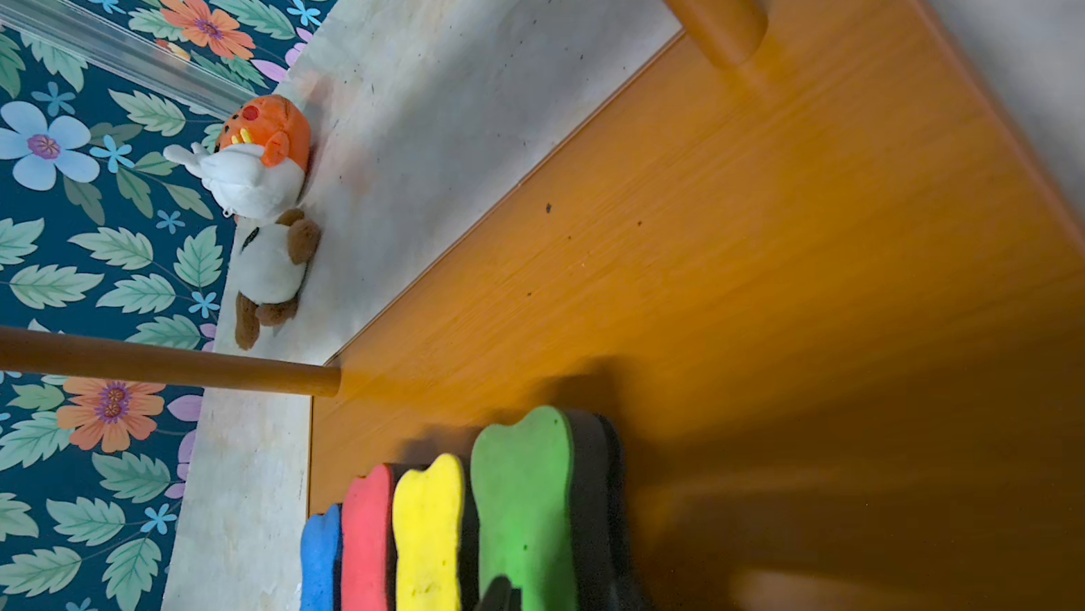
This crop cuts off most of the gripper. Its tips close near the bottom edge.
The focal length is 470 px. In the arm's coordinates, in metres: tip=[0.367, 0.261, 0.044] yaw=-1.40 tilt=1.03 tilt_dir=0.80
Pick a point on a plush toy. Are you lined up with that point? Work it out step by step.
Plush toy: pixel (277, 250)
Spot straight below the gripper: (568, 596)
Error right in the image ≈ -0.284 m
Error up in the image ≈ 0.173 m
Image right, in the arm's axes = (cos(yaw), sin(yaw)) = (cos(-1.40), sin(-1.40)) = (0.170, -0.985)
Image up, in the arm's axes = (-sin(yaw), cos(yaw)) = (0.985, 0.170)
Move = error right × image right + error up × image up = -0.284 × (0.170, -0.985) + 0.173 × (0.985, 0.170) = (0.122, 0.309) m
Target = tip + move = (0.367, 0.261) + (0.122, 0.309) = (0.489, 0.570) m
Distance to move = √(0.122² + 0.309²) = 0.332 m
Lined up (within 0.02 m)? 0.332 ≥ 0.02, so no
